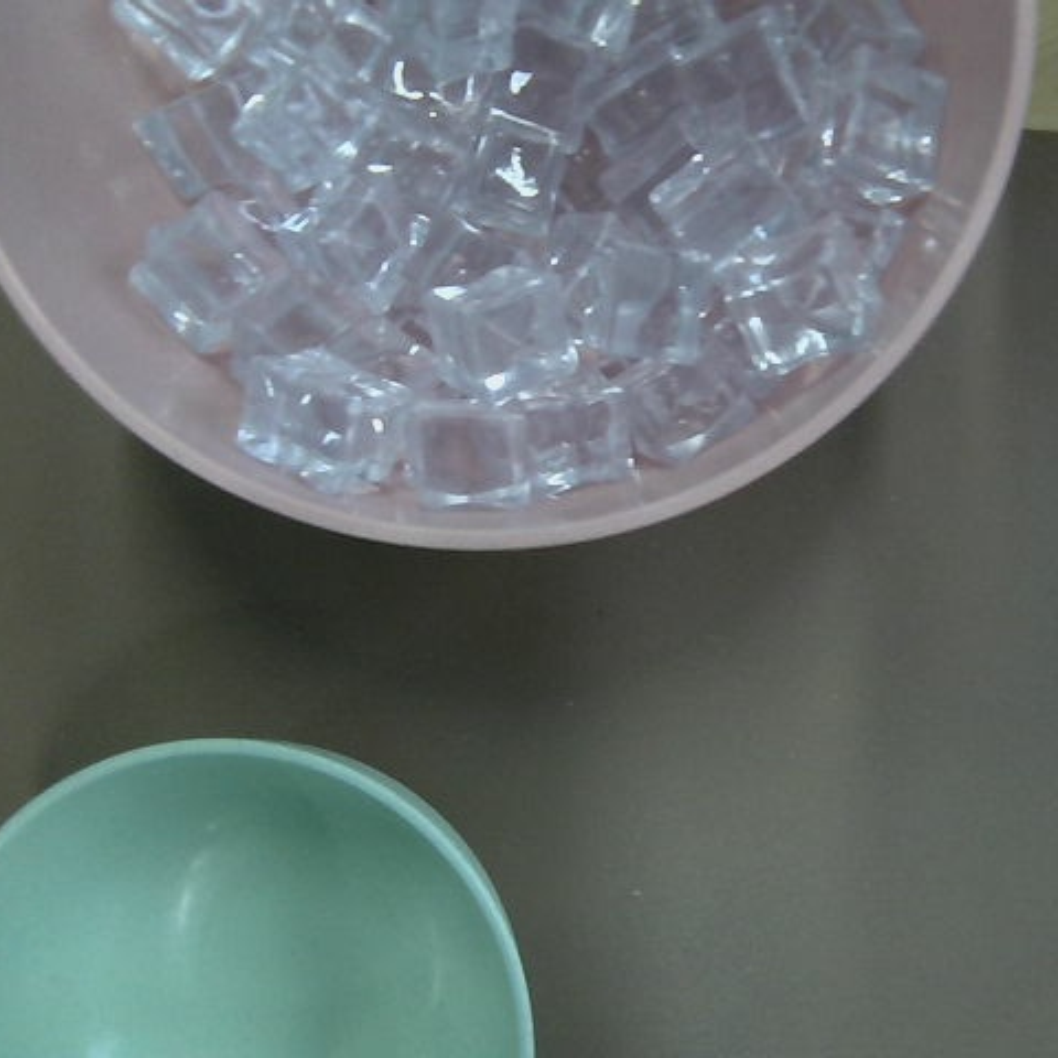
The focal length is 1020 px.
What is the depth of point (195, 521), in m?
0.280
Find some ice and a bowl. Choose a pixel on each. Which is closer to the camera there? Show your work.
Ice: pixel (210, 263), depth ~ 21.8 cm
Bowl: pixel (195, 898), depth ~ 28.0 cm
Depths: 21.8 < 28.0
Closer to the camera: ice
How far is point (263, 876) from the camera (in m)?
0.280
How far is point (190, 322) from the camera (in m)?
0.217
